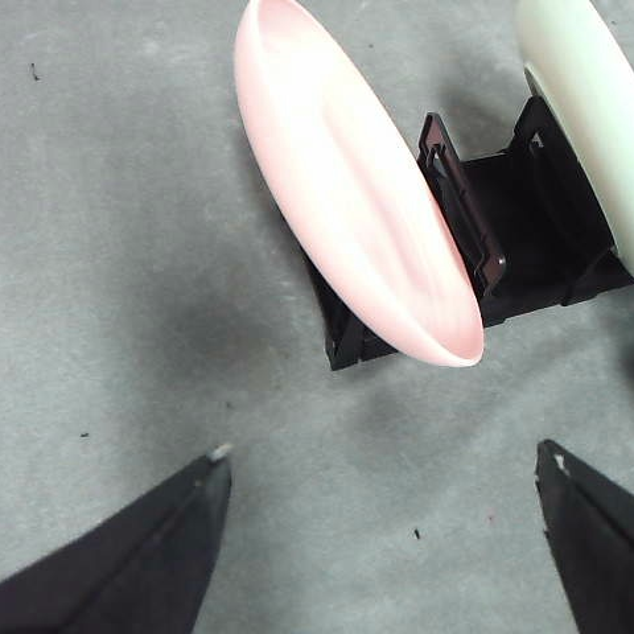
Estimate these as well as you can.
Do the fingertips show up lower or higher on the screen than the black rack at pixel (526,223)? lower
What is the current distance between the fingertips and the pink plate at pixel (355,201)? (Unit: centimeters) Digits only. 21.0
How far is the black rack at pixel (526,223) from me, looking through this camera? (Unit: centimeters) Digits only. 40.4
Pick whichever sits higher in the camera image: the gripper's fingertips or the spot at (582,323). the spot at (582,323)
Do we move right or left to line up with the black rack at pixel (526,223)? right
